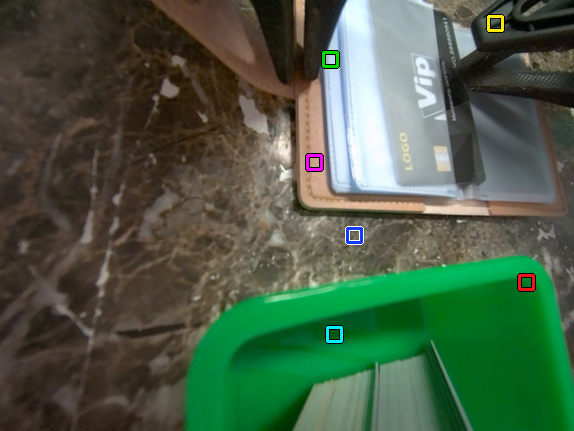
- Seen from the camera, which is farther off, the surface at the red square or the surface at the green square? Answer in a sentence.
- Comparing how far the surface at the red square and the surface at the green square are from the camera, the farther is the surface at the green square.
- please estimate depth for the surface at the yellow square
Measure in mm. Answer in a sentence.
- Looking through the camera, the surface at the yellow square is about 90 millimeters away.
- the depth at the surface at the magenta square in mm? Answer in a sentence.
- Relative to the camera, the surface at the magenta square sits at a depth of 88 millimeters.
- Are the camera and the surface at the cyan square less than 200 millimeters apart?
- Yes
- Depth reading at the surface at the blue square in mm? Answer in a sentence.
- The surface at the blue square lies at roughly 95 millimeters from the camera.
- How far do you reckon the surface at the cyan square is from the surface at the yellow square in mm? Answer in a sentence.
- Measured point to point, the surface at the cyan square and the surface at the yellow square are 132 millimeters apart.
